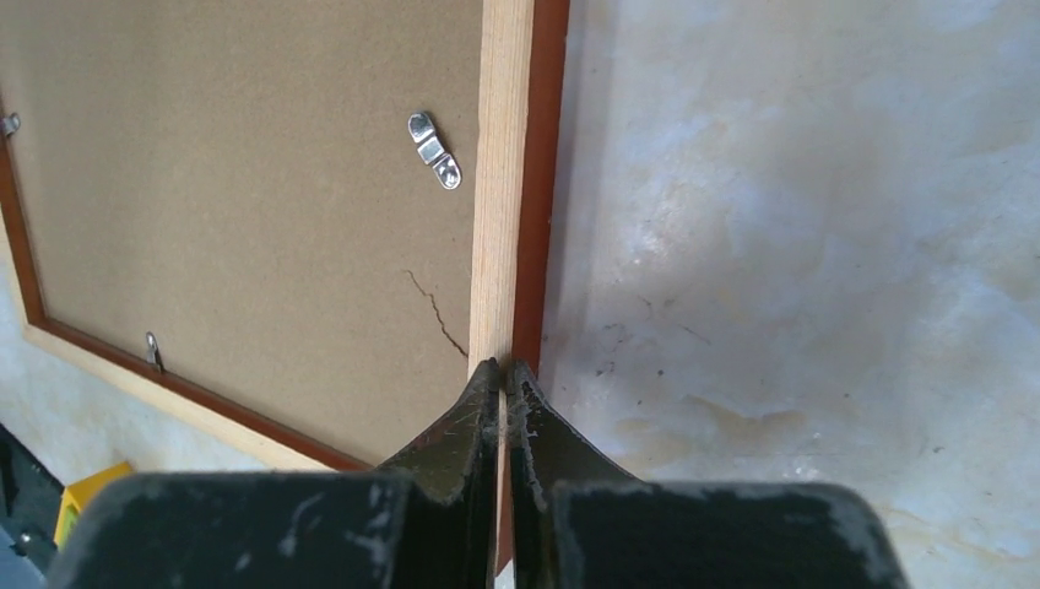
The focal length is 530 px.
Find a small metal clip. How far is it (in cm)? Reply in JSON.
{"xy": [431, 150], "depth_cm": 16.1}
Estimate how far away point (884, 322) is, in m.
0.12
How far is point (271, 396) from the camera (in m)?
0.23
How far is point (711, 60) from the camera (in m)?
0.12
